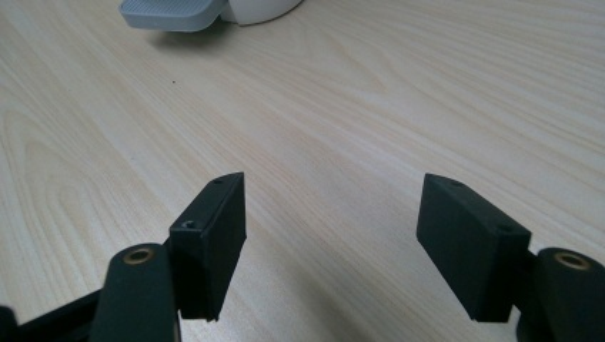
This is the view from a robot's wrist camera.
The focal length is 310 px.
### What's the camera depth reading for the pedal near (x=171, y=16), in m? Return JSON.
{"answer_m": 0.192}

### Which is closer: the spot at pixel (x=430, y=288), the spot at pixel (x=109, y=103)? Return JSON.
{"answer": "spot at pixel (x=430, y=288)"}

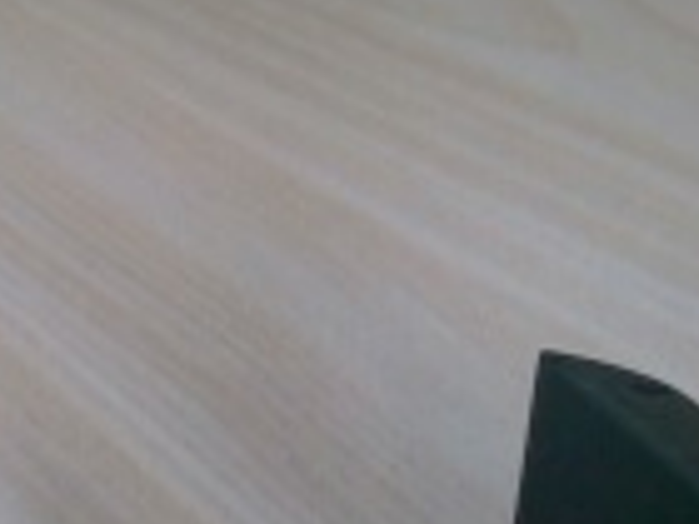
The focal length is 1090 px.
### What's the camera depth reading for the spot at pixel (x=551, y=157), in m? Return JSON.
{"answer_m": 0.183}

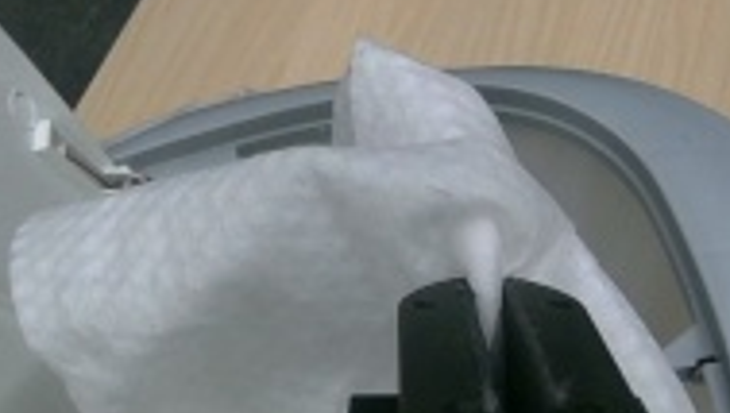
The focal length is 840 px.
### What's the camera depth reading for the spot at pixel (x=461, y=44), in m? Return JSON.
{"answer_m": 0.526}

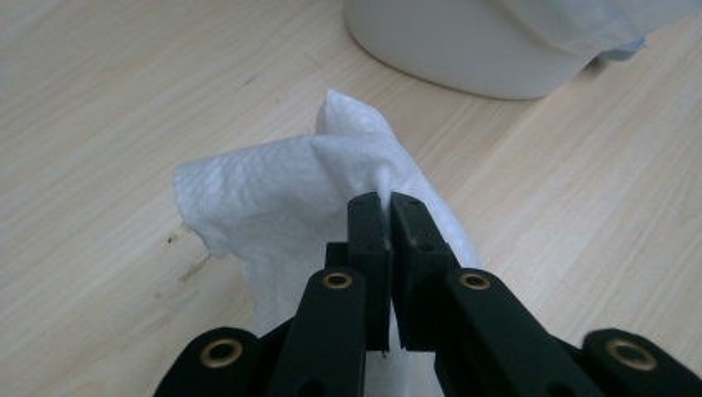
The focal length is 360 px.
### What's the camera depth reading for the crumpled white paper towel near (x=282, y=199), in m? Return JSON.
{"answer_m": 0.145}

